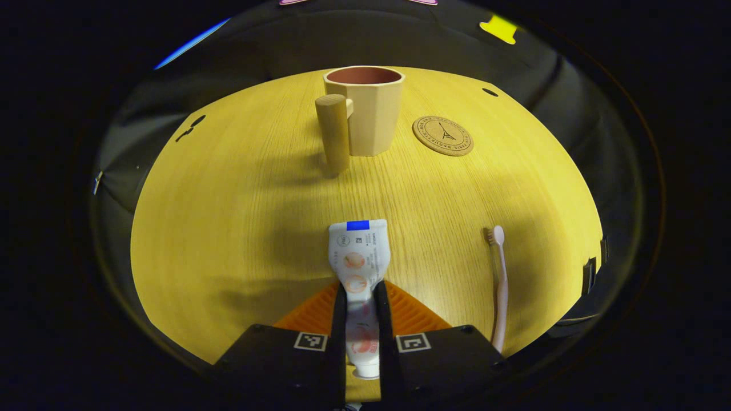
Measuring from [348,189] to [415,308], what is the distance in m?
0.138

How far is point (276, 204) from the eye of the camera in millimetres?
178

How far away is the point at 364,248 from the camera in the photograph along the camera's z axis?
0.454 ft

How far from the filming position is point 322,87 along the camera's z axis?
0.283 m

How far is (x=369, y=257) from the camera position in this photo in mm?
135

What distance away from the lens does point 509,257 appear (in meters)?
0.150

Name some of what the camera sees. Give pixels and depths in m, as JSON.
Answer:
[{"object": "pink toothbrush", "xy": [500, 279], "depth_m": 0.135}, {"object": "thick wooden handle", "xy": [333, 142], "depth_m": 0.137}, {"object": "wooden desktop", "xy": [239, 217], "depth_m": 0.172}, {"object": "round cork coaster", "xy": [443, 136], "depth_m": 0.214}, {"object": "beige cup", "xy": [365, 112], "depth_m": 0.140}, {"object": "white toothpaste tube", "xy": [360, 257], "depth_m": 0.135}]

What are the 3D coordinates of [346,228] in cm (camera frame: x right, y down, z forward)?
(-1.4, 1.6, 14.9)

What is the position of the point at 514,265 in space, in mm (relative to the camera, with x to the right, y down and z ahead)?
(169, 70, 145)

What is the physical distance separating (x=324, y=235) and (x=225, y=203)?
0.139 metres

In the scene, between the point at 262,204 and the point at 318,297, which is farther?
the point at 262,204

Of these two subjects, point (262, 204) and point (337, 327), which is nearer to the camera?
point (337, 327)

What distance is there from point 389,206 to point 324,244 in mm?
74

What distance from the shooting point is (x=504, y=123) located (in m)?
0.249

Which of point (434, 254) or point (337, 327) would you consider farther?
point (434, 254)

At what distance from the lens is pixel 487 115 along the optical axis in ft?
0.839

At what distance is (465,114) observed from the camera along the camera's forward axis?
0.248 m

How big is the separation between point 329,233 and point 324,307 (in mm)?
71
